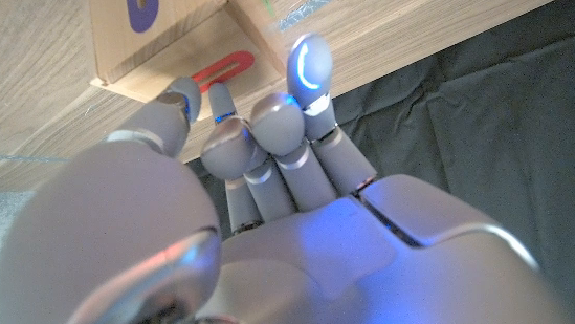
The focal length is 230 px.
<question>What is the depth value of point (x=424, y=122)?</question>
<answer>478 mm</answer>
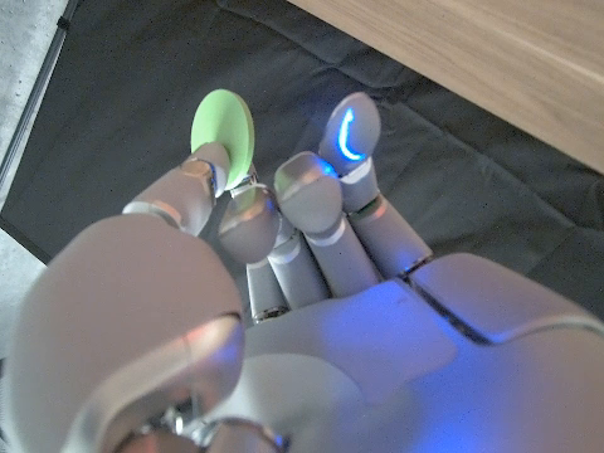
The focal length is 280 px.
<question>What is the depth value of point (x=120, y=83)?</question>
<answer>669 mm</answer>
